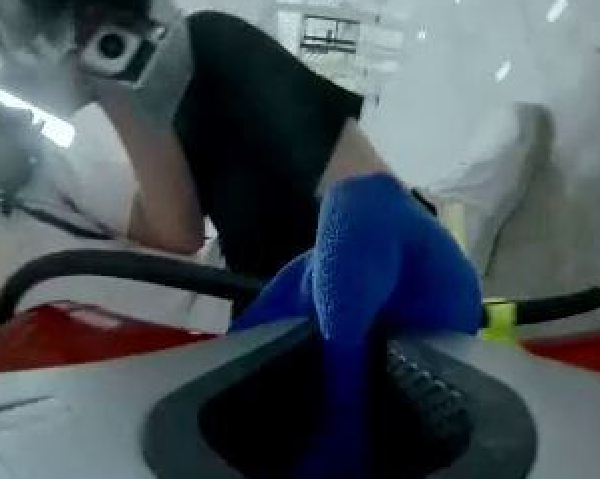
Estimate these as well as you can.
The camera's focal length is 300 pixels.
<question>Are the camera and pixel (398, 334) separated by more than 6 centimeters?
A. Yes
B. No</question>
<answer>A</answer>
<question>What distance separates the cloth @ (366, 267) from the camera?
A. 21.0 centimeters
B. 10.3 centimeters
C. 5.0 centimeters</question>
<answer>B</answer>
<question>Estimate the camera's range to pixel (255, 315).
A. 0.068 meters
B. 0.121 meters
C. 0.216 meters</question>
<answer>B</answer>
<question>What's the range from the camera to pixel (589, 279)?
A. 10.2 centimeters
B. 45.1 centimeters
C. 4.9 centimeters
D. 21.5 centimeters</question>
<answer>D</answer>
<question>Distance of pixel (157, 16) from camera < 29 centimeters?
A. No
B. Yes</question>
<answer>B</answer>
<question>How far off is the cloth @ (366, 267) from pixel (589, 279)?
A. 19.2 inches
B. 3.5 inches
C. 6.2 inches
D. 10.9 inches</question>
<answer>D</answer>
